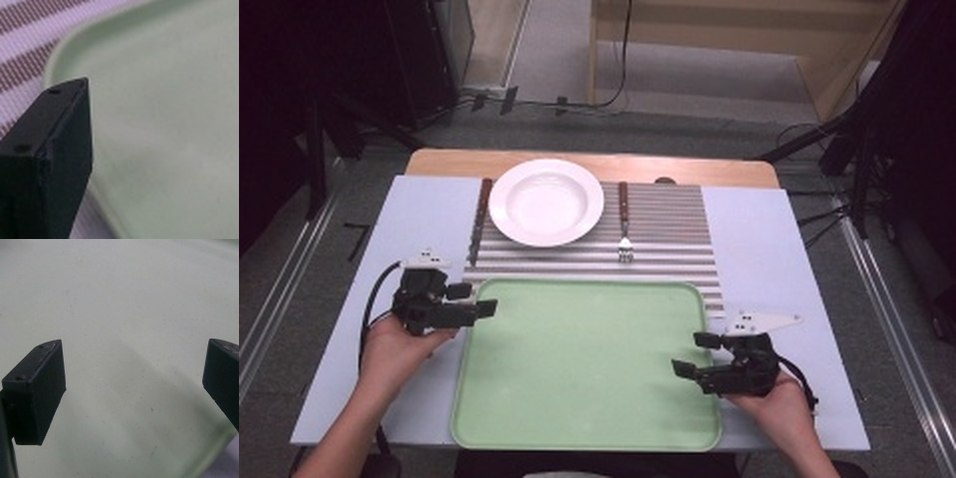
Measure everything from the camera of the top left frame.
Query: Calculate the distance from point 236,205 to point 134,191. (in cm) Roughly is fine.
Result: 4 cm
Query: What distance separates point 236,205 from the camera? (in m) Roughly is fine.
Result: 0.15 m
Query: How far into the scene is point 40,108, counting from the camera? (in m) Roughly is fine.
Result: 0.09 m
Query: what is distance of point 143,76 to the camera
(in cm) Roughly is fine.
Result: 17 cm
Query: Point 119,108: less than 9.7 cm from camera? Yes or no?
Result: no
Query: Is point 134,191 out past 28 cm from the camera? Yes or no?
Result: no
